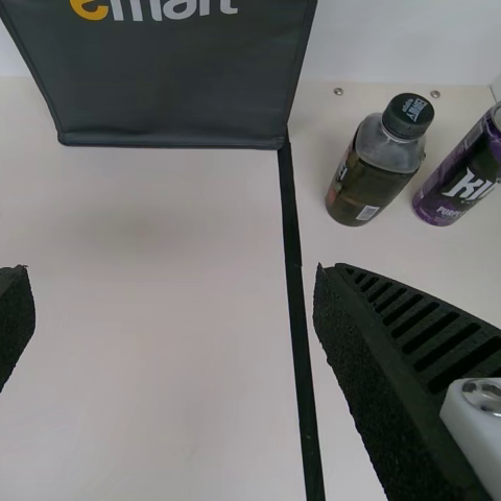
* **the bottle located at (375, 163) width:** 6.6 centimeters
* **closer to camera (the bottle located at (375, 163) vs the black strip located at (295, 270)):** the bottle
